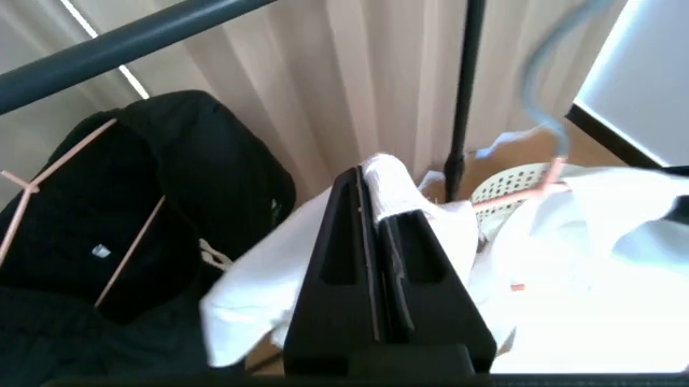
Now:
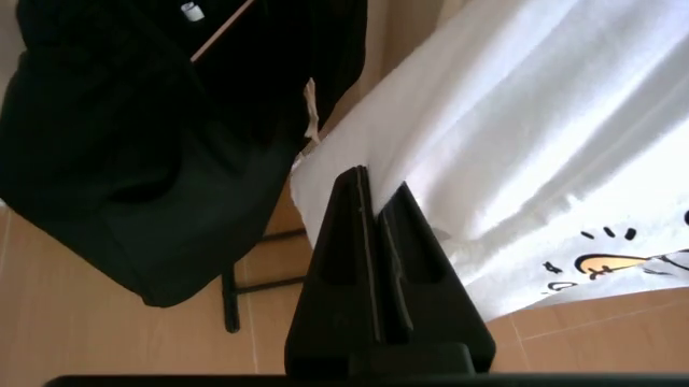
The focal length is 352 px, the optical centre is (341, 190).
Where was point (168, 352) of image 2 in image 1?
out of view
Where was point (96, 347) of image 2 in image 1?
out of view
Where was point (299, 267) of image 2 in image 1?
hidden
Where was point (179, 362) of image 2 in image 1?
out of view
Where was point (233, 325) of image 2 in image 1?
out of view
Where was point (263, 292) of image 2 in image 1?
out of view
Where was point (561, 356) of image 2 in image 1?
out of view
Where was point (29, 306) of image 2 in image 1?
out of view
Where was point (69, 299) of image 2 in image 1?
out of view
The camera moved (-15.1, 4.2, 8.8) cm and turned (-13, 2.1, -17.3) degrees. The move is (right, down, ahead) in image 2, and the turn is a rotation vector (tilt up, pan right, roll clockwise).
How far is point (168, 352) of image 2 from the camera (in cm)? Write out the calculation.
Match in image 1: out of view, so can't triangulate
Depth ~ 107.8 cm
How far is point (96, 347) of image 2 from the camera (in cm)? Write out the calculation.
Match in image 1: out of view, so can't triangulate
Depth ~ 108.6 cm
